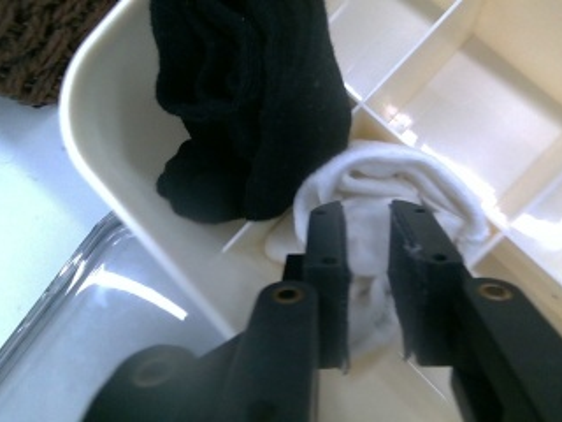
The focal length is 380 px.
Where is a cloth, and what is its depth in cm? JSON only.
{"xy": [250, 83], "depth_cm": 9.6}
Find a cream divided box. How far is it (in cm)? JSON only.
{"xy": [543, 92], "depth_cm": 15.4}
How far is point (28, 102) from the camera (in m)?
0.178
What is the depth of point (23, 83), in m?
0.171
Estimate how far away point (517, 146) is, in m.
0.155
